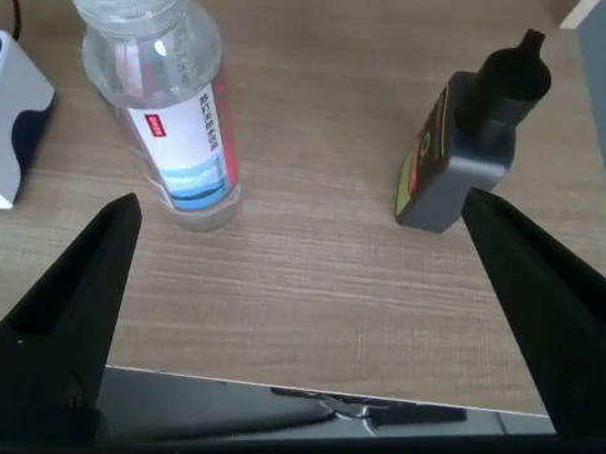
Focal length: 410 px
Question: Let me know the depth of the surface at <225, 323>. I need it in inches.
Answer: 11.0 inches.

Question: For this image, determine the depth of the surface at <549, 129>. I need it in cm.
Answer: 37.0 centimeters.

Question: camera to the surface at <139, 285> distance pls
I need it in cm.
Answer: 28.1 centimeters.

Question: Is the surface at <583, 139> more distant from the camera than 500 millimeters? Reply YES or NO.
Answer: NO.

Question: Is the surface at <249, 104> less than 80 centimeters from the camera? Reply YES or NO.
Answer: YES.

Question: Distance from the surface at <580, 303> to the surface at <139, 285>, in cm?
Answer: 25.9 centimeters.

